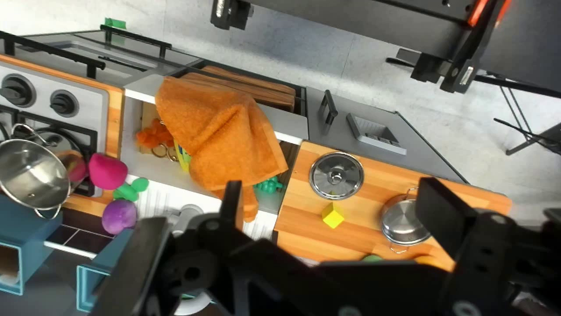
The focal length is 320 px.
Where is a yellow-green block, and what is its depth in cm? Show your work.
Location: (331, 216)
Opposite edges: (324, 208), (339, 223)
Span in pixels = √((339 − 324)² + (223 − 208)²) = 21 px
Actual span ≈ 3.8 cm
Distance from the camera = focal length × actual span / span in pixels = 320 × 3.8 / 21 = 57.9 cm
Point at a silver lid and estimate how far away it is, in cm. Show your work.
Location: (335, 171)
Opposite edges: (309, 180), (363, 171)
Span in pixels = √((363 − 309)² + (180 − 171)²) = 55 px
Actual span ≈ 9.9 cm
Distance from the camera = focal length × actual span / span in pixels = 320 × 9.9 / 55 = 57.6 cm
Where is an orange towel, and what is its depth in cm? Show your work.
Location: (215, 120)
Opposite edges: (191, 158), (266, 118)
Span in pixels = √((266 − 191)² + (158 − 118)²) = 85 px
Actual span ≈ 15.2 cm
Distance from the camera = focal length × actual span / span in pixels = 320 × 15.2 / 85 = 57.2 cm
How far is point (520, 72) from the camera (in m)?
0.401
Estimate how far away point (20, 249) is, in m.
0.523
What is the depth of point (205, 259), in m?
0.098
